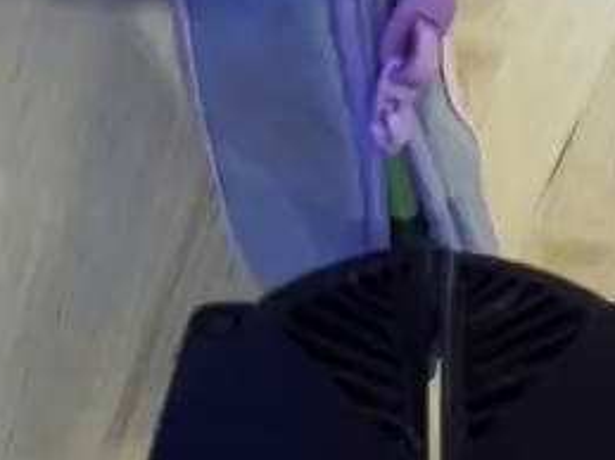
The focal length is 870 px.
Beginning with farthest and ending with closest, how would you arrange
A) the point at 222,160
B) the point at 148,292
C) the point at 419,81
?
the point at 148,292, the point at 222,160, the point at 419,81

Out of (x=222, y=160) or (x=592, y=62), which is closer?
(x=222, y=160)

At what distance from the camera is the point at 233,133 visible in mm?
253

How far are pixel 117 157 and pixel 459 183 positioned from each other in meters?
0.123

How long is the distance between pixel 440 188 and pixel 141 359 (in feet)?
0.494

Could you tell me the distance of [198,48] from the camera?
0.825 feet

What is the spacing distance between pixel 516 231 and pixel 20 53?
195 mm

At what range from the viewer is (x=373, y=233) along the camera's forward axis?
22.2cm

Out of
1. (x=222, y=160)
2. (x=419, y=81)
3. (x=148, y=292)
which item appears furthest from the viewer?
(x=148, y=292)

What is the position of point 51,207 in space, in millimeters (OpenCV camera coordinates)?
(-81, -8, 293)

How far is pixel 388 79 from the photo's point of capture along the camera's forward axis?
20.5 centimetres

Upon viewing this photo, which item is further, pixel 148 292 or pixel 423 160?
pixel 148 292

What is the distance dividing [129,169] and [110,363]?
0.073 m

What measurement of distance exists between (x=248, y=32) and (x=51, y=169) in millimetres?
93

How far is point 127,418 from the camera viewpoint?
332 millimetres

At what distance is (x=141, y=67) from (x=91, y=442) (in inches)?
5.50

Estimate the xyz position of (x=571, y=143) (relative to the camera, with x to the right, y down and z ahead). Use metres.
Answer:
(0.107, -0.035, 0.340)

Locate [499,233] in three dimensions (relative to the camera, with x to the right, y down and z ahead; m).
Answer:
(0.078, 0.002, 0.347)

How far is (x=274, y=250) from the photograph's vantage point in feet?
0.829

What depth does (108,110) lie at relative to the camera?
28.5 centimetres

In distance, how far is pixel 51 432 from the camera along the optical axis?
1.068 ft

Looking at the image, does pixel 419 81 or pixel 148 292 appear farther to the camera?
pixel 148 292

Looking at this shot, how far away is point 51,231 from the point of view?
296 millimetres
